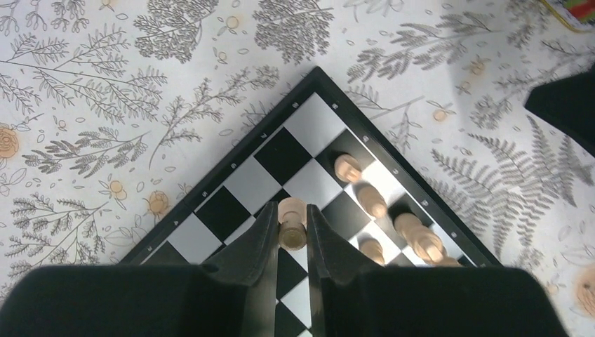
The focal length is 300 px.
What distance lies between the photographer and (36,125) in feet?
0.816

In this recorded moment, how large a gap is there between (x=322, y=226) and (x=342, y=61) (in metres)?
0.156

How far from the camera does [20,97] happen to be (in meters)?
0.247

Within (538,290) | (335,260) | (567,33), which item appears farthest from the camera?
(567,33)

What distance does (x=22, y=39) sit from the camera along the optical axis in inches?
9.47

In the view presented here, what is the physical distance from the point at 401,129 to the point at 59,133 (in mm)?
278

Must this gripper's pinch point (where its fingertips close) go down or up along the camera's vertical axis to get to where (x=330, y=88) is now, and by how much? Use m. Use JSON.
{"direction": "up", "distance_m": 0.077}

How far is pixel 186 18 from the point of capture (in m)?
0.229

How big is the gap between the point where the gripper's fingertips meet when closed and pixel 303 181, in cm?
7.3

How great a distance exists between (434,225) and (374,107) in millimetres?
97

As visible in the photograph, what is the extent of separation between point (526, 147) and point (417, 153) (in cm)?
8.0

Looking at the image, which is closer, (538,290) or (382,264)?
(538,290)

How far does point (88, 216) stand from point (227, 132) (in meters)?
0.143

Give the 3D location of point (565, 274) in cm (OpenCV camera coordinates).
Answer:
(20.7, 8.0, 23.2)

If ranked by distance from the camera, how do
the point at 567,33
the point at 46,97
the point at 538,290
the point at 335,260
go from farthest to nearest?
the point at 46,97 > the point at 567,33 > the point at 335,260 > the point at 538,290

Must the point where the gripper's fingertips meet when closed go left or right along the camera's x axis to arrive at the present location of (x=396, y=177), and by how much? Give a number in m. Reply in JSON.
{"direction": "right", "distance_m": 0.072}

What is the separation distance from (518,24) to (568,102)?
11.4 cm

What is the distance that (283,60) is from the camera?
228 millimetres

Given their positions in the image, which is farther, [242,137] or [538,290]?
[242,137]

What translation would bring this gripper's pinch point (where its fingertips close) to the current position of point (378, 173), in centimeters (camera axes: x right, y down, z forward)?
(5.9, -1.8, 6.7)

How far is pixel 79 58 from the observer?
0.784 feet

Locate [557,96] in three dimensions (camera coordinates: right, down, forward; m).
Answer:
(0.118, -0.035, 0.137)

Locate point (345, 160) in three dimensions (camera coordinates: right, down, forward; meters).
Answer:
(0.030, -0.007, 0.196)

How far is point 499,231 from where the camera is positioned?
23.2 cm

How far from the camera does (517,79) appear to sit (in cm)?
21.7

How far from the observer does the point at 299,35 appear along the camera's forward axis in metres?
0.225
